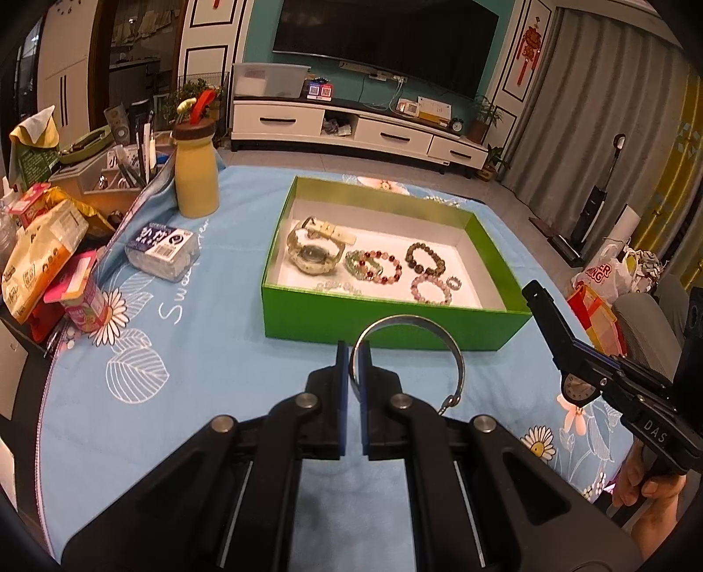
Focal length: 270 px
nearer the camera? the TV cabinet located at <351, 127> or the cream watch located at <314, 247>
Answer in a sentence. That would be the cream watch.
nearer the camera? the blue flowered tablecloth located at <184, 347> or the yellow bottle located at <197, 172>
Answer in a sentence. That would be the blue flowered tablecloth.
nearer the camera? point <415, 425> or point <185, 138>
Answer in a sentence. That would be point <415, 425>.
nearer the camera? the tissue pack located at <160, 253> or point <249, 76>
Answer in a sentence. That would be the tissue pack located at <160, 253>.
